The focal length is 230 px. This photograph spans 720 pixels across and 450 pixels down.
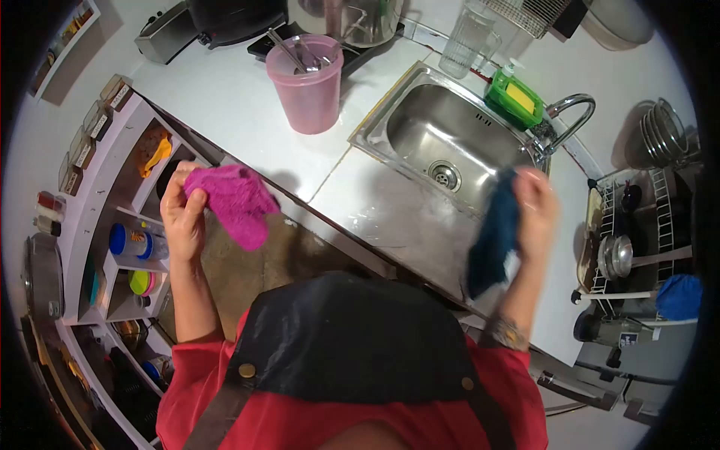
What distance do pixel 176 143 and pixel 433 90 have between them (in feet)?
3.696

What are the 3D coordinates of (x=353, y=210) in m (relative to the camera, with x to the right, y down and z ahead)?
(-0.007, -0.027, 0.406)

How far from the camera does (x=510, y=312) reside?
25.2cm

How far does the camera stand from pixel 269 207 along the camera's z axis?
0.272 metres

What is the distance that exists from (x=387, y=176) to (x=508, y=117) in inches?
15.86

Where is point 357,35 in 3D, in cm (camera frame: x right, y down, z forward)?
(0.1, -46.0, 41.8)

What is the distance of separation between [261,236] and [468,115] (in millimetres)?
597

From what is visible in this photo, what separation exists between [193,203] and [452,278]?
0.417m

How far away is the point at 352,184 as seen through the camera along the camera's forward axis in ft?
1.364

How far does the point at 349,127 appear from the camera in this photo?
44.2cm

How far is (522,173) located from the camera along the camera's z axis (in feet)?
0.670

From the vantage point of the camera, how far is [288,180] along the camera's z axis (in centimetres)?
41.3

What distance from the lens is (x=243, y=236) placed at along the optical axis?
0.870 feet

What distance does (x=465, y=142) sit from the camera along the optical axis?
0.630 m

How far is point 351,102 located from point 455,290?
1.438ft

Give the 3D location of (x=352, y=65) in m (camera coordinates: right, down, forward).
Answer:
(-0.012, -0.362, 0.434)

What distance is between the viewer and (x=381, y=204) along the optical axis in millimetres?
408
